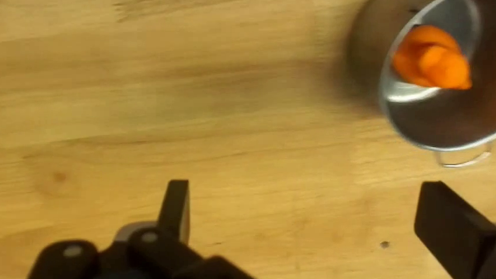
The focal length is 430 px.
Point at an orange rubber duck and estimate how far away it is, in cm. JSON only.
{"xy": [434, 59], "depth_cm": 24.5}
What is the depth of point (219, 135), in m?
0.323
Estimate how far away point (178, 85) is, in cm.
30.2
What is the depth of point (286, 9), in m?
0.279
